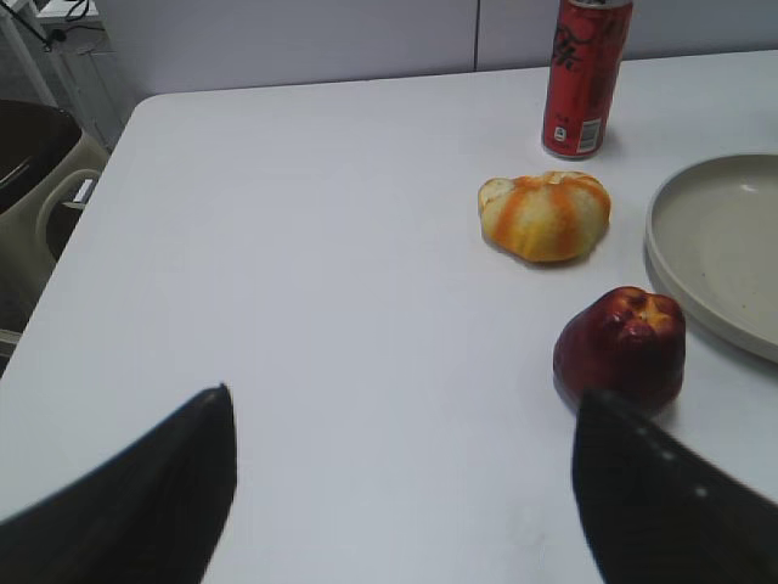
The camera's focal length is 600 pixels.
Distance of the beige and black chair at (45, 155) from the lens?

Around 926 millimetres.

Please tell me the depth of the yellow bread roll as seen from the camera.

I'd say 433 millimetres.

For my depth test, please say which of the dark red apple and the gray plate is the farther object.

The gray plate, I'd say.

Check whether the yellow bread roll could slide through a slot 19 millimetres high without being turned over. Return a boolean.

False

